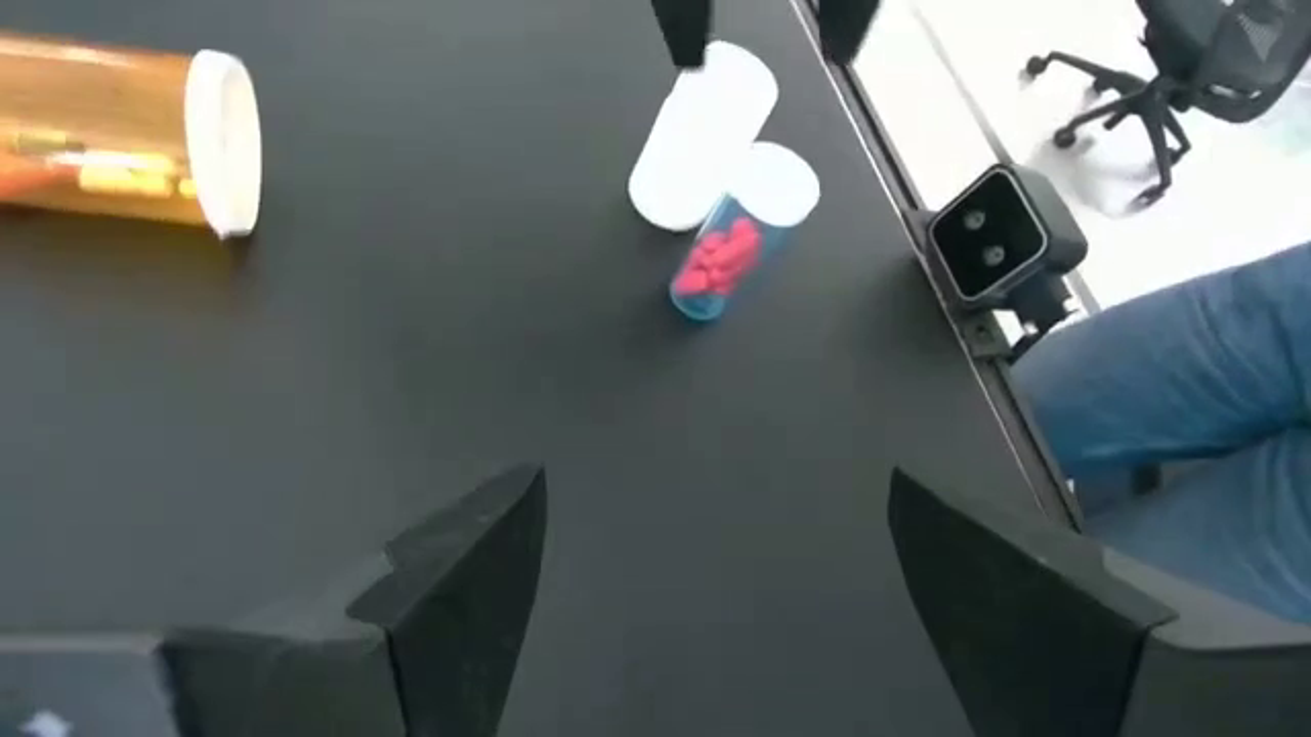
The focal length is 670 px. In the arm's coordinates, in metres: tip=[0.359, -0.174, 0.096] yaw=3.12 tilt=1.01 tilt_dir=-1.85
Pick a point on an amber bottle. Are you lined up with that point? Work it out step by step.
Amber bottle: at (123, 140)
Spot straight below the gripper: (581, 618)
Gap right in the picture ≈ -0.137 m
Gap up in the picture ≈ 0.100 m
Picture right, in the arm's axes = (cos(yaw), sin(yaw)) = (cos(3.12), sin(3.12)) = (-1.000, 0.022)
Picture up, in the arm's axes = (-sin(yaw), cos(yaw)) = (-0.022, -1.000)
Move = gap right × picture right + gap up × picture up = -0.137 × (-1.000, 0.022) + 0.100 × (-0.022, -1.000) = (0.135, -0.103) m
Target = tip + move = (0.359, -0.174) + (0.135, -0.103) = (0.494, -0.277) m
Distance to move = √(0.135² + (-0.103)²) = 0.170 m
Lined up (within 0.02 m)? 0.170 ≥ 0.02, so no
